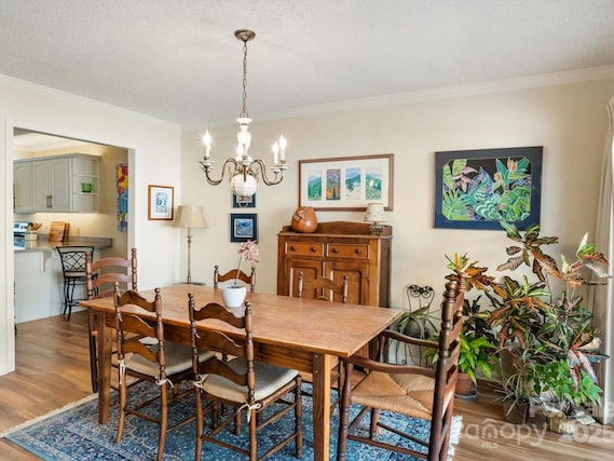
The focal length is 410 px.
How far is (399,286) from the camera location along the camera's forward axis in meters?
3.80

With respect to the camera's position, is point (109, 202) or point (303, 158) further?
point (109, 202)

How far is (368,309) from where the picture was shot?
8.76 ft

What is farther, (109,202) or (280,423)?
(109,202)

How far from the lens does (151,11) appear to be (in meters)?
2.22

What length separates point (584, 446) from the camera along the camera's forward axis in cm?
254

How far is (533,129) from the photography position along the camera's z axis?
330 cm

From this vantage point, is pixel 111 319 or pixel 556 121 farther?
pixel 556 121

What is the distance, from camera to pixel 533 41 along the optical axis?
262 cm

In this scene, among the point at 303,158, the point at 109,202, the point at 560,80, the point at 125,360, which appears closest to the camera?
the point at 125,360

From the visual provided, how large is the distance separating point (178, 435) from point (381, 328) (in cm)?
143

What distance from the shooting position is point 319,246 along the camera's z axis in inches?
146

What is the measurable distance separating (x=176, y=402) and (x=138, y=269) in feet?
6.75

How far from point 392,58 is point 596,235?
1937 millimetres

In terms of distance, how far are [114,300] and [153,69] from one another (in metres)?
1.85

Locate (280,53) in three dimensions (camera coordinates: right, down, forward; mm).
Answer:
(-187, -1215, 2801)

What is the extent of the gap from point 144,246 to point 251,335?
3.21 meters

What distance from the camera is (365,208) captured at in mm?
3947

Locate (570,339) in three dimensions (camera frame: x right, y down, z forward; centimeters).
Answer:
(170, 70, 269)

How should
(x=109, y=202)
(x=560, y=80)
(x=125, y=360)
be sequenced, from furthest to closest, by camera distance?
(x=109, y=202) → (x=560, y=80) → (x=125, y=360)

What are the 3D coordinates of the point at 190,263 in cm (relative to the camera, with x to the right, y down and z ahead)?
(-145, 42, 505)

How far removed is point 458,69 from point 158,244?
366 centimetres

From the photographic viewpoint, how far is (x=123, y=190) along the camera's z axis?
5.46 metres
